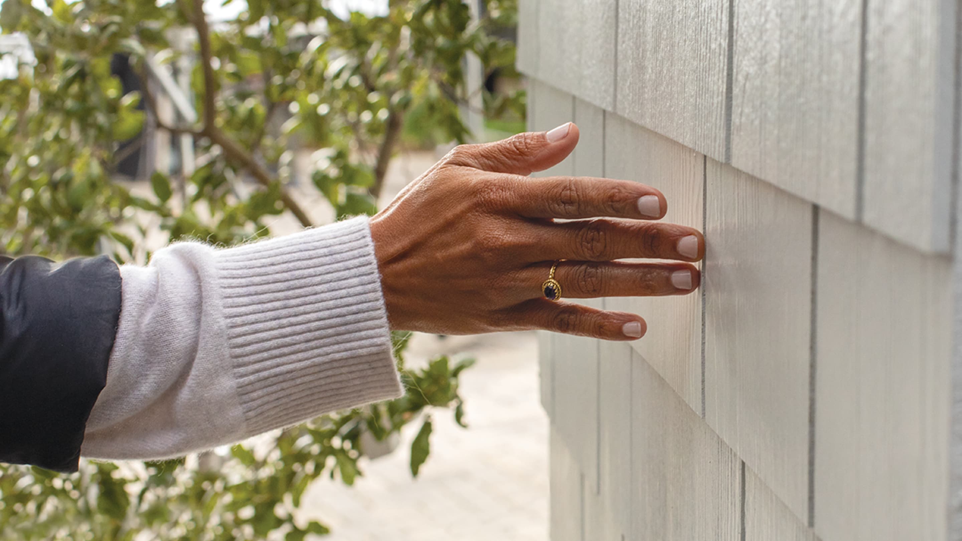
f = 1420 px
Next, the distance between the white knit sweater sleeve at (244, 343) and the ribbed sweater cuff at (307, 325).
Answer: 0.036 m
How much is the width of the white knit sweater sleeve at (244, 343)?
Answer: 0.109 m
Estimate depth: the ribbed sweater cuff.
Answer: 0.784 m
Could you tell me the width of the ribbed sweater cuff?
Answer: 0.103 m
